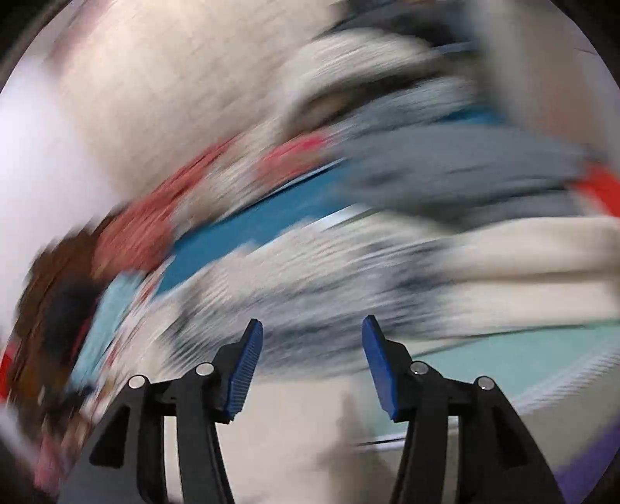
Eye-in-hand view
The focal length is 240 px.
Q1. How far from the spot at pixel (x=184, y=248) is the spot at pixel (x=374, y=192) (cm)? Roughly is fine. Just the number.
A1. 86

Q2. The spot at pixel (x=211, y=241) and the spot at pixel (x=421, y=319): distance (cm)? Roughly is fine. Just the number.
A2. 79

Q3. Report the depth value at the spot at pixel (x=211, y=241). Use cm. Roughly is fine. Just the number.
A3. 85

